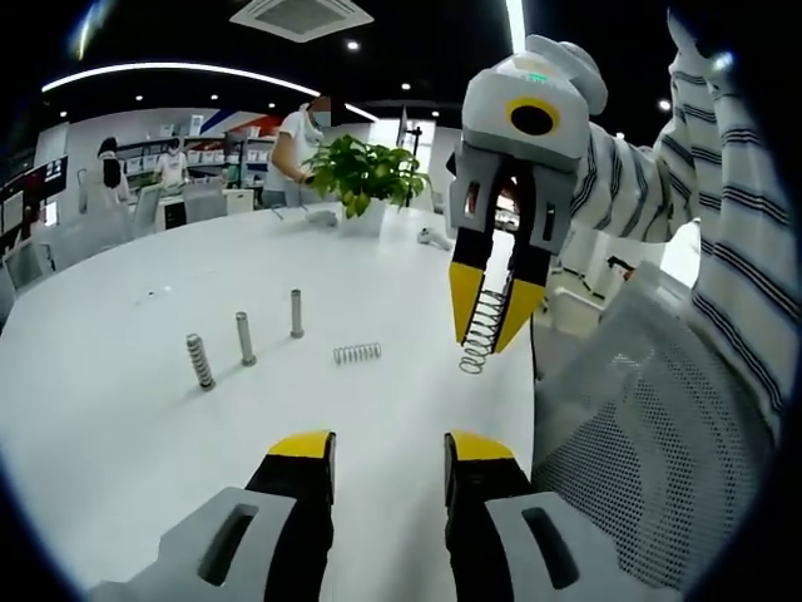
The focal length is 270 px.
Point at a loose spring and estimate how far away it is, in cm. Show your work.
Position in the image: (359, 353)
Edge pixels: (333, 357), (380, 349)
Span in pixels = sqrt((380 - 333)^2 + (357 - 349)^2) = 48 px
Real span ≈ 5.4 cm
Depth = focal length * real span / span in pixels = 270 * 5.4 / 48 = 30.4 cm
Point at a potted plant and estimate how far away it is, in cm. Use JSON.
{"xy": [364, 177], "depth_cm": 71.8}
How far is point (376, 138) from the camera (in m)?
5.200
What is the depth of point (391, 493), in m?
0.156
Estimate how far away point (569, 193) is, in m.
0.131
